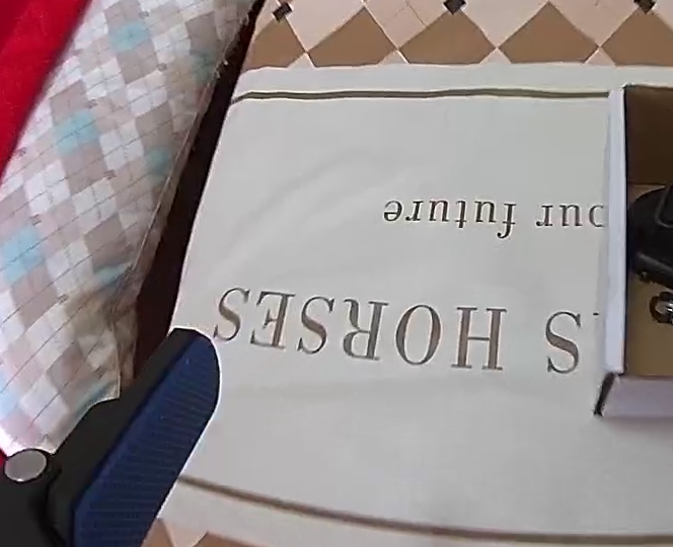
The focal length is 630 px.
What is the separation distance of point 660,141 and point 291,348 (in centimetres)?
19.8

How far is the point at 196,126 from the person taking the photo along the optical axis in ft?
1.493

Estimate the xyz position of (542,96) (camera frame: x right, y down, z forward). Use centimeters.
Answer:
(11.2, -9.5, 31.6)

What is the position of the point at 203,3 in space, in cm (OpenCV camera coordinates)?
(-11.3, -20.5, 45.3)

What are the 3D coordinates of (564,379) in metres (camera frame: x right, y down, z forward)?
(0.096, 0.049, 0.256)

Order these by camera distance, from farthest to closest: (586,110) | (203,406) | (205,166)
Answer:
1. (205,166)
2. (586,110)
3. (203,406)

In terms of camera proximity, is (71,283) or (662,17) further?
(71,283)

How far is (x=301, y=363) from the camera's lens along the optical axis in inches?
11.68

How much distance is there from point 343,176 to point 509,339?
12.7 cm

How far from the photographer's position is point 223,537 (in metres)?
0.272

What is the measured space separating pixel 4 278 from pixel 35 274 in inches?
0.84

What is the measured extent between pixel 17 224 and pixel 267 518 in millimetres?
233

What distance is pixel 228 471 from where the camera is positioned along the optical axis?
0.936 feet

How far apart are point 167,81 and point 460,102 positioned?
22.1 cm

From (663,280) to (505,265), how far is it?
0.074 m

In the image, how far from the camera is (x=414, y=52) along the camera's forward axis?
355 mm

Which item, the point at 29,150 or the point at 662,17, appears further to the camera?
the point at 29,150

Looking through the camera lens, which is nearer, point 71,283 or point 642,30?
point 642,30

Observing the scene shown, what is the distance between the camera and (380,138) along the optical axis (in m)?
0.337

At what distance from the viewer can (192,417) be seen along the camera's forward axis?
0.354ft

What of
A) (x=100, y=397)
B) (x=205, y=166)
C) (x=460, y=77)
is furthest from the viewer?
(x=205, y=166)

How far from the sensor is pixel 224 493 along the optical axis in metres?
0.281

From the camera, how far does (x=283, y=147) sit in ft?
1.161
